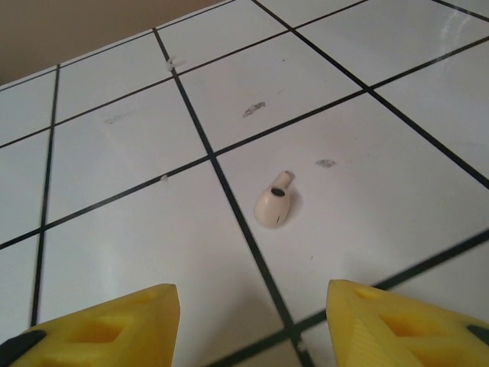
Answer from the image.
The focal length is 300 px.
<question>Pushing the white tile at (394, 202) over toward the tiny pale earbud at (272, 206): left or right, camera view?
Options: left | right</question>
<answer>left</answer>
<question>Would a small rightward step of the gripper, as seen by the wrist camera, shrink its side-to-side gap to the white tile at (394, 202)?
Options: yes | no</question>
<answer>yes</answer>
